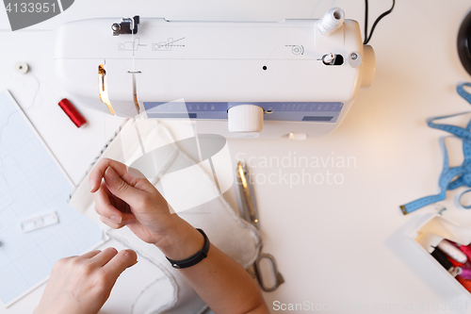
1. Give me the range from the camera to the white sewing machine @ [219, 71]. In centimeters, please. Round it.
37
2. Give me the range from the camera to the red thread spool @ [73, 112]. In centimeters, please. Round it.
54
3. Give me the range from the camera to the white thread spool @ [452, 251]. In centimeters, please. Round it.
50
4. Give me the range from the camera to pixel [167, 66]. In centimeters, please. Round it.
38
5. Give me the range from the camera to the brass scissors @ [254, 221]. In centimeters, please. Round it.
54
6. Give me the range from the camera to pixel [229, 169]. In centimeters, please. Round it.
55
